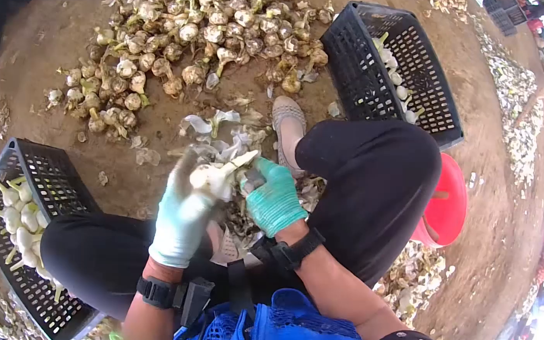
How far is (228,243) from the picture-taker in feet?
1.664

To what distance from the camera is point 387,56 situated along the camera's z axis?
2.264 ft

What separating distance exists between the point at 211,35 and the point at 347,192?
504 mm

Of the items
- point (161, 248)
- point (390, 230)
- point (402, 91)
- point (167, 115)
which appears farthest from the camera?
point (402, 91)

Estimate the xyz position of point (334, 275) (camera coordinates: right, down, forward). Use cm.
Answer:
(7.7, 12.6, 25.9)

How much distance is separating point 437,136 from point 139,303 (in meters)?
0.932

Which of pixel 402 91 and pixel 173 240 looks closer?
pixel 173 240

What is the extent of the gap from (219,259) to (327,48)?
0.673 m

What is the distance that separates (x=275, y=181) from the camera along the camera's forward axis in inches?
10.49

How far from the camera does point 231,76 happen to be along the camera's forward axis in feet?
2.055

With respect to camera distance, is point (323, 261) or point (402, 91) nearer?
point (323, 261)

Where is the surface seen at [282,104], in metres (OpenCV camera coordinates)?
(0.029, -0.174, 0.619)

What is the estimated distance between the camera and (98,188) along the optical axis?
0.514 m

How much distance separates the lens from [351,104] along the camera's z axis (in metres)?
0.683

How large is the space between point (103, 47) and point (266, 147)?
0.616 metres

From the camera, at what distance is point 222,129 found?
617mm

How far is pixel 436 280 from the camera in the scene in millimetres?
789

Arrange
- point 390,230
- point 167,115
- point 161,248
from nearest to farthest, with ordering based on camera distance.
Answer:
point 161,248 < point 390,230 < point 167,115

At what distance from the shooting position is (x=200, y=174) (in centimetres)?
27.7

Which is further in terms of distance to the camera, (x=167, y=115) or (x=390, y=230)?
(x=167, y=115)

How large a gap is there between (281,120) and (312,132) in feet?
0.390

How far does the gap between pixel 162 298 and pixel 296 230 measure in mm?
181

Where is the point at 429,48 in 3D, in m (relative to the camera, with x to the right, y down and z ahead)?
(0.523, -0.405, 0.574)
